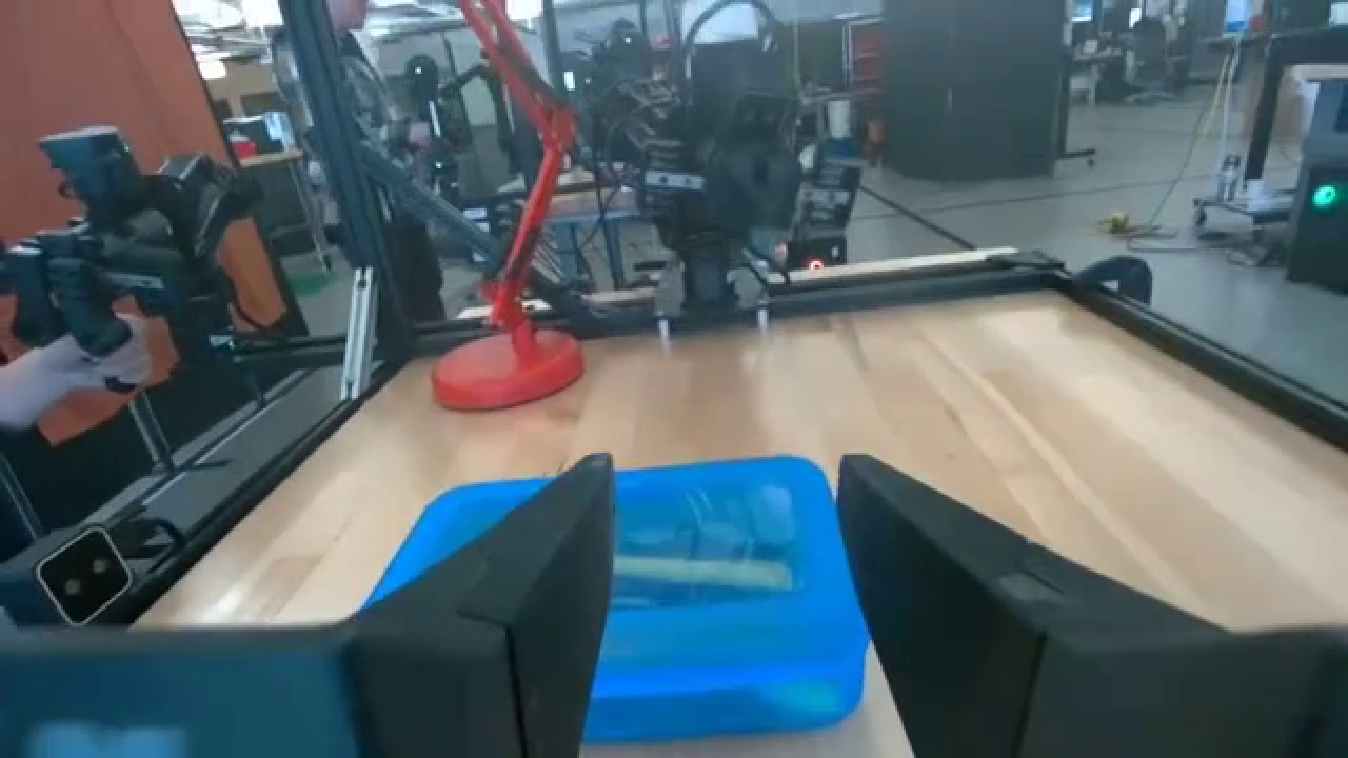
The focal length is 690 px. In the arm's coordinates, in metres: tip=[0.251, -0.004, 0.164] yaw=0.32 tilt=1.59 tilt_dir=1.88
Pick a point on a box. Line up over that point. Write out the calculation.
Box: pixel (635, 634)
Where the gripper would land: below the image
Error right in the image: about -0.041 m
Error up in the image: about 0.118 m
Image right, in the arm's axes = (cos(yaw), sin(yaw)) = (cos(0.32), sin(0.32)) = (0.949, 0.315)
Image up, in the arm's axes = (-sin(yaw), cos(yaw)) = (-0.315, 0.949)
Move = error right * image right + error up * image up = -0.041 * (0.949, 0.315) + 0.118 * (-0.315, 0.949) = (-0.076, 0.099) m
Goal = tip + move = (0.251, -0.004) + (-0.076, 0.099) = (0.175, 0.095) m
Distance to move = sqrt((-0.076)^2 + 0.099^2) = 0.125 m
Lined up before the move (within 0.02 m)? 0.125 >= 0.02, so no
